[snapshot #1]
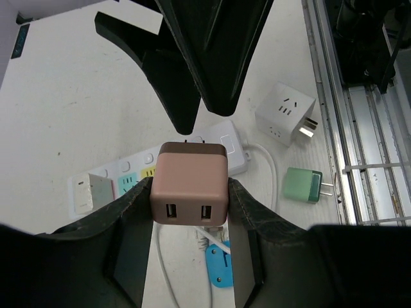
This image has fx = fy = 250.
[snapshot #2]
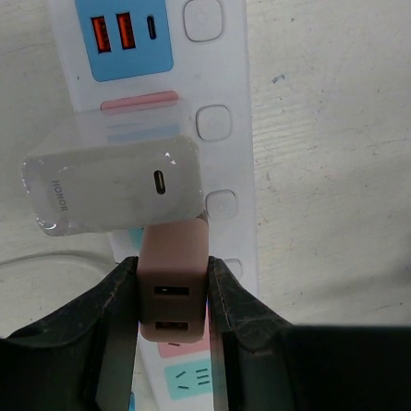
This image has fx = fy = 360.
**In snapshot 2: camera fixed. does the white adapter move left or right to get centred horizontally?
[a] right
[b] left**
a

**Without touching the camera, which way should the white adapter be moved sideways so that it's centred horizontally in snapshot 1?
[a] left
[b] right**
a

